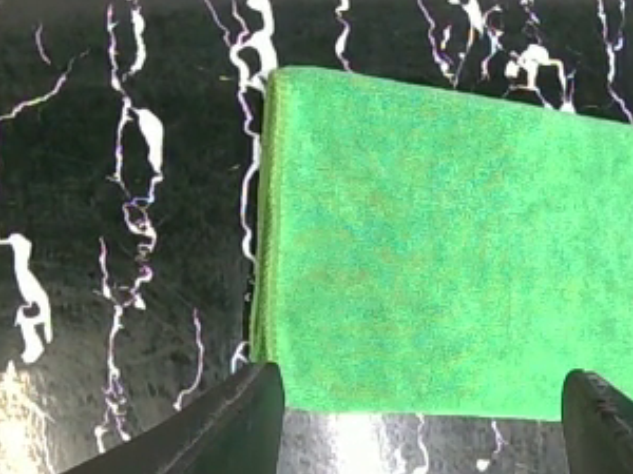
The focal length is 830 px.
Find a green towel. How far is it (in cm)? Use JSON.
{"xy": [463, 249], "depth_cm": 37.1}
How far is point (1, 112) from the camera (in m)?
0.331
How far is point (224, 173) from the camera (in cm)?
35.7
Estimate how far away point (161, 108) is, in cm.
34.9
